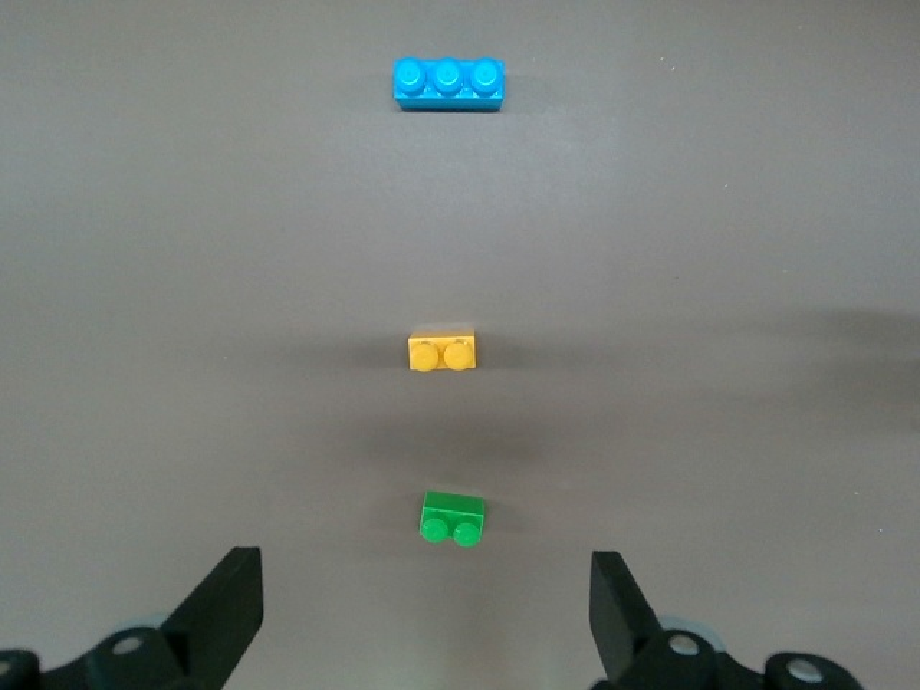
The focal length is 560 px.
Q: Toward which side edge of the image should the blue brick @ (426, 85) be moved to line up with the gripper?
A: right
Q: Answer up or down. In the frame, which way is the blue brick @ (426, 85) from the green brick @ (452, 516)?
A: up
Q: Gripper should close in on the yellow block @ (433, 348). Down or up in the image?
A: up
